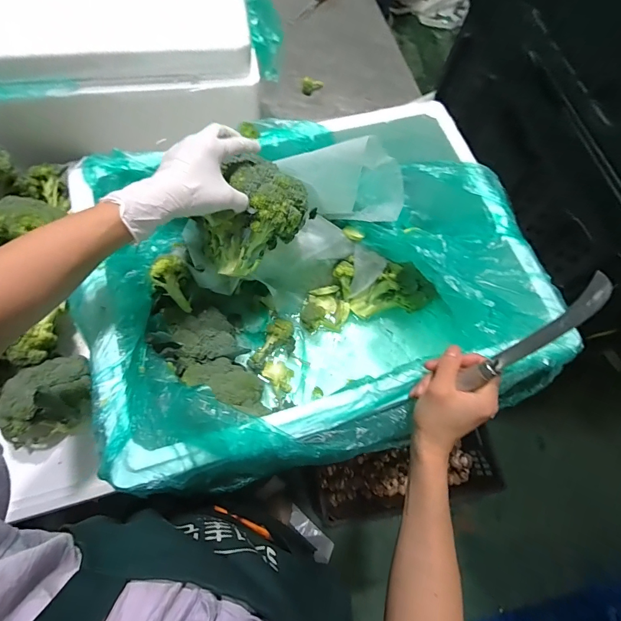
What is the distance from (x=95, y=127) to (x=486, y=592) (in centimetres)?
169.8

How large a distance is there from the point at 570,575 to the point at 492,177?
1255mm

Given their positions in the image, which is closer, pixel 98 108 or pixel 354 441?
pixel 354 441

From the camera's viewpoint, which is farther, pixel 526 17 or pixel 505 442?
pixel 505 442

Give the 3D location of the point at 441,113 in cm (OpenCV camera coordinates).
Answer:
(19.1, -29.0, 58.1)

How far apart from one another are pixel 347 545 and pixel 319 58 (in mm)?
1435

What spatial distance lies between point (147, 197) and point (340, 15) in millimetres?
948

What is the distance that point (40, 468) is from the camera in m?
0.52

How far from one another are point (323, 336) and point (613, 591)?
4.076 feet

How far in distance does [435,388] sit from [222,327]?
0.32 metres

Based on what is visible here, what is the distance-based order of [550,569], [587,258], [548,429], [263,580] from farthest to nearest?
[548,429], [550,569], [587,258], [263,580]

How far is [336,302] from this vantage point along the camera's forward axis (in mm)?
653

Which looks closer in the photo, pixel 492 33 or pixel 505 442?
pixel 492 33

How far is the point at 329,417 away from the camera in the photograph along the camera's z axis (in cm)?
39.2

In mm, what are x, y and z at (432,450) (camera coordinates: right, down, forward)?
(120, 142, 370)

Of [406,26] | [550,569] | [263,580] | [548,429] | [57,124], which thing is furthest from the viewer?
[406,26]

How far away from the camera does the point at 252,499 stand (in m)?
1.18

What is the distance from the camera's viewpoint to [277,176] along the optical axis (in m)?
0.47

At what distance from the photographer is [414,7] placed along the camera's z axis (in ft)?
7.51

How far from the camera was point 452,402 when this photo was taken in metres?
0.37

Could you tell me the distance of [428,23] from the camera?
2257 mm

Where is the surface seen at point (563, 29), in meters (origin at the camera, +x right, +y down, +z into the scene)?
(0.370, -0.412, 0.600)

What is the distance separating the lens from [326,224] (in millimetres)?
587
